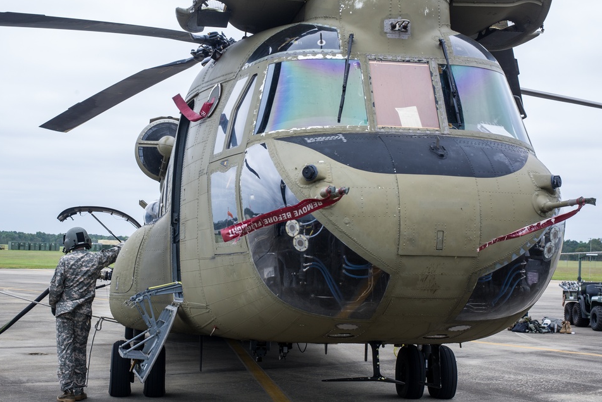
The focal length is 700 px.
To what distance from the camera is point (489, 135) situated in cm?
572

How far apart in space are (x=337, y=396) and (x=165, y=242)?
2559mm

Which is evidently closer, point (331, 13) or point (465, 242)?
point (465, 242)

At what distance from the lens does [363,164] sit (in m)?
5.02

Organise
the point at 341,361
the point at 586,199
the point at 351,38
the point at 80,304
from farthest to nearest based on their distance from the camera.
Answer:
the point at 341,361, the point at 80,304, the point at 351,38, the point at 586,199

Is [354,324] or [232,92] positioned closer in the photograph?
[354,324]

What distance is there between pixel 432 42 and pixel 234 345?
7.88 m

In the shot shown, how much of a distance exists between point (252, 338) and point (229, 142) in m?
1.67

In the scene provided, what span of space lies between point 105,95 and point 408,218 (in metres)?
4.89

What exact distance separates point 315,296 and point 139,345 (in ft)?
8.34

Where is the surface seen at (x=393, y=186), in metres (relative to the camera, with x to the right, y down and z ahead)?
(0.64, -0.10, 4.88)

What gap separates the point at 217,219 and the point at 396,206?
1.71 metres

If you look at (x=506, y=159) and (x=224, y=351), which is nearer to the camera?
(x=506, y=159)

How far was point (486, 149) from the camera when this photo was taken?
547 centimetres

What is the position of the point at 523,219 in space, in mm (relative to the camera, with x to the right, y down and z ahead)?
(1641, 135, 5144)

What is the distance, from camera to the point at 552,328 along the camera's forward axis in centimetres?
1702

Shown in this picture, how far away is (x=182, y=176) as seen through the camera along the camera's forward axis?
696 centimetres

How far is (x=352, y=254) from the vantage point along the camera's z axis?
4.85 metres

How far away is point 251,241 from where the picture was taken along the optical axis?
5226 millimetres

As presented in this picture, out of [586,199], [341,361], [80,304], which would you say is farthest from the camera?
[341,361]

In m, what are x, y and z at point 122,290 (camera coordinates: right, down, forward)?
(-2.09, 1.05, 8.17)

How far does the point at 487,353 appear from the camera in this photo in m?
12.2

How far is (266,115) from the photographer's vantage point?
5.69 m
